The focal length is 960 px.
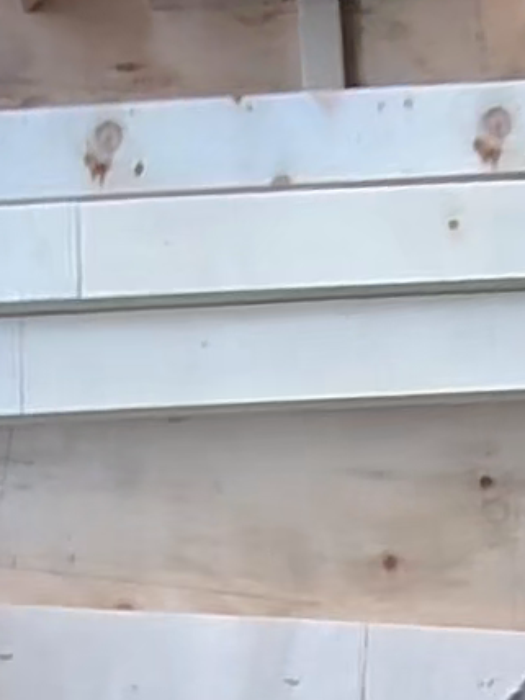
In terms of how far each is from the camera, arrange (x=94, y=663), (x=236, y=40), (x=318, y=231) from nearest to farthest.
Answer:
(x=94, y=663)
(x=318, y=231)
(x=236, y=40)

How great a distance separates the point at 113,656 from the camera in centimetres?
49.7

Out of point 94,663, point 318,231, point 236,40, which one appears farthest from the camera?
point 236,40

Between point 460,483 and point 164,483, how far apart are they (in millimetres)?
172

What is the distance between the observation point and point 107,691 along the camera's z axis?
0.494 metres

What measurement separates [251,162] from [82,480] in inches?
8.27

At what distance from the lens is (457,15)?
637 millimetres

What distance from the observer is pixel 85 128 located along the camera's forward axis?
577 millimetres

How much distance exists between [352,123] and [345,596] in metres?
0.276

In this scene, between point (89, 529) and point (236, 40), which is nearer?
point (89, 529)

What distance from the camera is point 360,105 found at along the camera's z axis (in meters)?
0.585

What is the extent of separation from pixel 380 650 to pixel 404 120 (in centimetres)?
30.6

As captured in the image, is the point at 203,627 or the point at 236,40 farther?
the point at 236,40

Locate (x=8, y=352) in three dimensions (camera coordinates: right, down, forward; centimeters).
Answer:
(-14.5, 0.2, 54.0)

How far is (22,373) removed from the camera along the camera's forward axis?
0.539m

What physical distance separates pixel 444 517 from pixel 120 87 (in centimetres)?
33.5

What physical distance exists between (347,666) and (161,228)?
0.862 ft

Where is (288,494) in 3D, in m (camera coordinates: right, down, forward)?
(0.015, 0.085, 0.556)

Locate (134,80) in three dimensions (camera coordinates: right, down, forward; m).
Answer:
(-0.082, -0.171, 0.623)

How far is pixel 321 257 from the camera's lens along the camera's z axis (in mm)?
548

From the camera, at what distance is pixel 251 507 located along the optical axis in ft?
1.815

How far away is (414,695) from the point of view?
0.508 metres

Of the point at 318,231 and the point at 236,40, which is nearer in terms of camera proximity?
the point at 318,231
